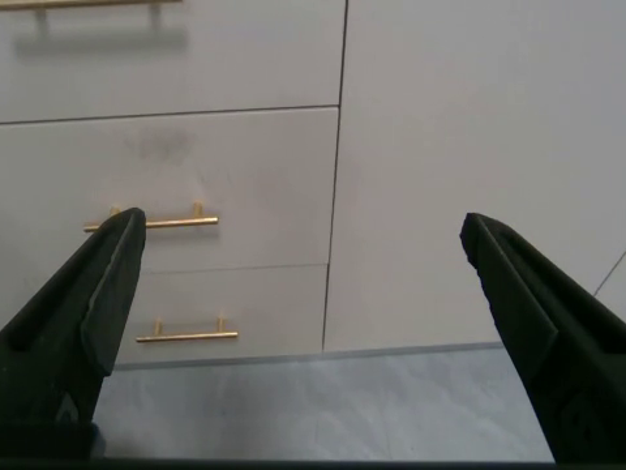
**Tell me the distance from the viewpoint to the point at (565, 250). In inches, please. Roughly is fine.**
The point at (565, 250) appears at a camera distance of 26 in.

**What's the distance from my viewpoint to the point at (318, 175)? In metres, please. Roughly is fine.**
The point at (318, 175) has a depth from the camera of 0.49 m.

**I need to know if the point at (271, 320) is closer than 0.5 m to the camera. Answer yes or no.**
no

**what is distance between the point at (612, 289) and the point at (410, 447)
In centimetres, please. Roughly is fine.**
The estimated distance from the point at (410, 447) to the point at (612, 289) is 43 cm.

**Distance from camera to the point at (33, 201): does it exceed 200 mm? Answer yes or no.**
yes

